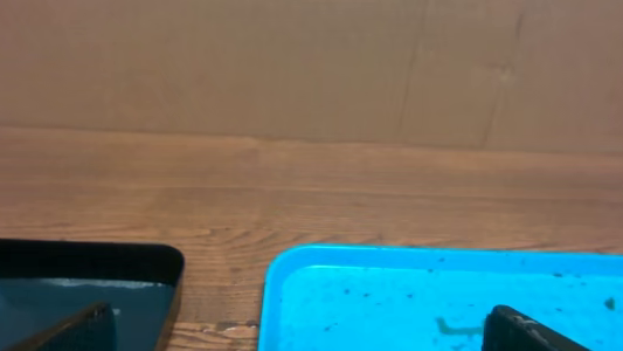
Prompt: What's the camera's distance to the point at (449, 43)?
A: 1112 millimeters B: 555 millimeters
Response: B: 555 millimeters

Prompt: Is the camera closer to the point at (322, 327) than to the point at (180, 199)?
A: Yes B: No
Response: A: Yes

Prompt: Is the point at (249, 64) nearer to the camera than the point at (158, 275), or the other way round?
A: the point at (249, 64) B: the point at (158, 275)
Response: B: the point at (158, 275)

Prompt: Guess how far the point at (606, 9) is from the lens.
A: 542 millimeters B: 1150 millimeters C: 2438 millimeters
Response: A: 542 millimeters

